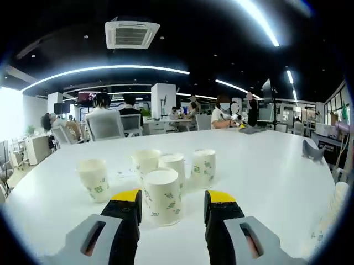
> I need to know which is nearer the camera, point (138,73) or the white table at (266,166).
The white table at (266,166).
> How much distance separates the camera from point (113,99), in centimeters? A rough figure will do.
Roughly 493 centimeters.
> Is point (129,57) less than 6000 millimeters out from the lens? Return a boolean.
True
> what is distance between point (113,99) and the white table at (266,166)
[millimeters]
Roughly 6056 millimeters.
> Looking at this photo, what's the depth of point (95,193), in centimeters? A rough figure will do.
Roughly 17 centimeters.
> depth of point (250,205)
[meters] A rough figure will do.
Roughly 0.17 meters.
